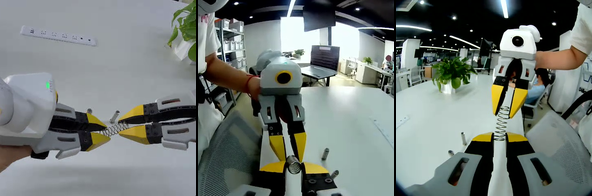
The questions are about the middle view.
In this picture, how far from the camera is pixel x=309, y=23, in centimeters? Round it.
88 cm.
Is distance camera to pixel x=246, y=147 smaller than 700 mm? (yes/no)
Yes
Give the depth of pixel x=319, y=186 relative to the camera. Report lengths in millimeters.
Depth: 57 mm.
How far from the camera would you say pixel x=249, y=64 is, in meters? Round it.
I'd say 3.74 m.
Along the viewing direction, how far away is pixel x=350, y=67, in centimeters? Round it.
376 cm, roughly.
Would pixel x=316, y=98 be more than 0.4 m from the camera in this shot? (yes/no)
Yes
